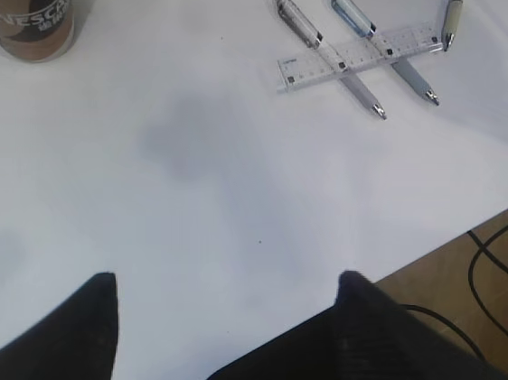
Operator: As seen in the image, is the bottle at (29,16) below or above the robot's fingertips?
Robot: Above
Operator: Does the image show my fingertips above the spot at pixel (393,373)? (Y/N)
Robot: Y
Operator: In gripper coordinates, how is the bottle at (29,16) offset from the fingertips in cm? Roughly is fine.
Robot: Left by 12 centimeters, up by 7 centimeters, forward by 19 centimeters
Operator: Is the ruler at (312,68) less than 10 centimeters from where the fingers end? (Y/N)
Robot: N
